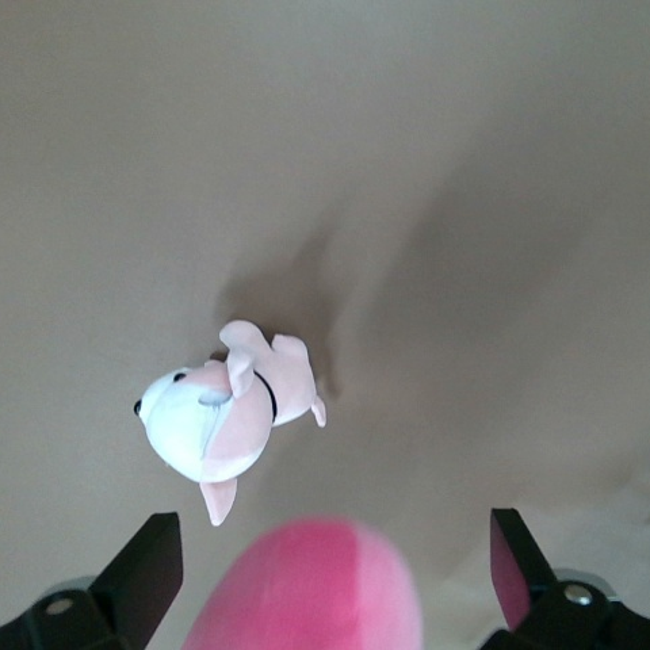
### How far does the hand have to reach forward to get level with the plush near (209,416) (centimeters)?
25.9 centimetres

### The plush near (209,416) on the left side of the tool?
yes

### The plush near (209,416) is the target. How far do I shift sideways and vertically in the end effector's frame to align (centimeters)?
11.7 centimetres to the left, 4.3 centimetres down

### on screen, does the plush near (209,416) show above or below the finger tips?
above

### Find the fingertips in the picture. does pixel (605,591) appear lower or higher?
lower

